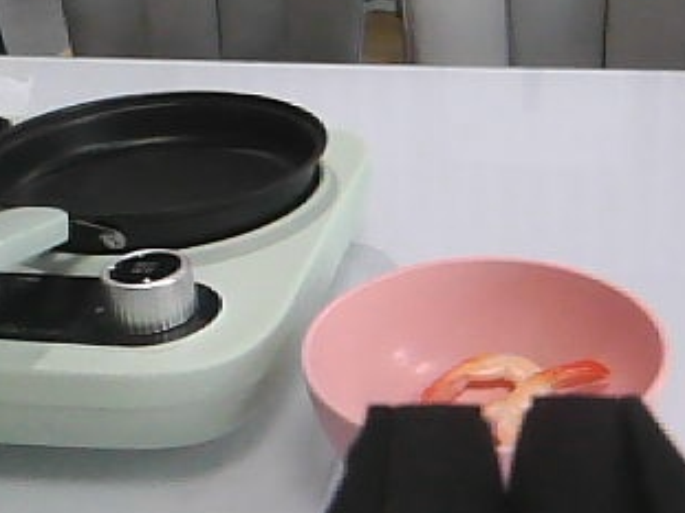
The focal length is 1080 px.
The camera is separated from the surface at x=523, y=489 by 99 millimetres.
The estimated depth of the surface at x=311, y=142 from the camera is 546 millimetres.
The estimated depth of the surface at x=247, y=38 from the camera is 1845 millimetres.
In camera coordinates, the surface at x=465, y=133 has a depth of 763 millimetres.
